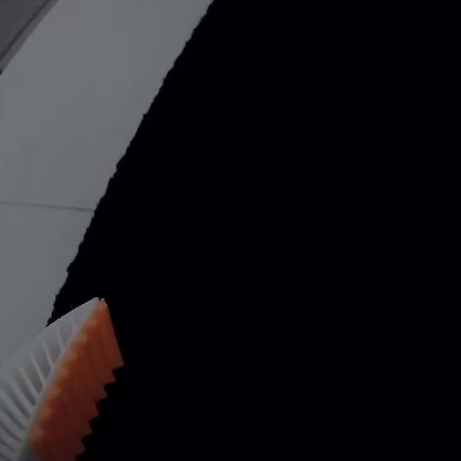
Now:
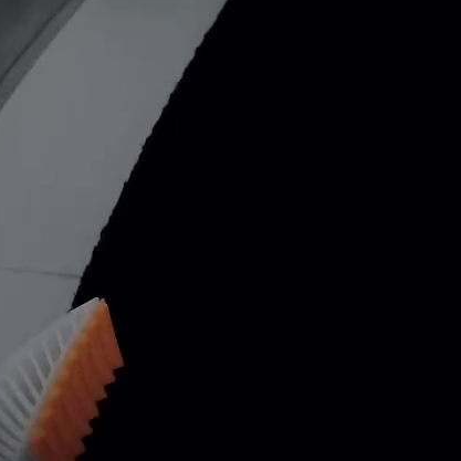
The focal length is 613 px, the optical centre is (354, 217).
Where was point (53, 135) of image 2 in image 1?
[72, 72]
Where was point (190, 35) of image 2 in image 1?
out of view
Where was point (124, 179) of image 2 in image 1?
[143, 113]
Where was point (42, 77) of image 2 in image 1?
[62, 18]
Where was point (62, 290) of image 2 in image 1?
[74, 223]
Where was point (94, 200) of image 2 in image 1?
[111, 134]
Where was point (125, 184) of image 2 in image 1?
[144, 116]
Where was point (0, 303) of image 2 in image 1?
[9, 238]
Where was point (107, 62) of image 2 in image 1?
[129, 2]
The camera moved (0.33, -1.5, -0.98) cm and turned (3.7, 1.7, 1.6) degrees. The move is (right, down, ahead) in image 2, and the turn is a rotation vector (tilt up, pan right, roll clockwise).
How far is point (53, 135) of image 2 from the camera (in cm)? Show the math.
Same point in image 1: (72, 72)
Lens distortion: too large to triangulate
Estimated depth ≈ 43.7 cm
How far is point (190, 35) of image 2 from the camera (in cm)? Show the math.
Same point in image 1: out of view, so can't triangulate
Estimated depth ≈ 52.0 cm
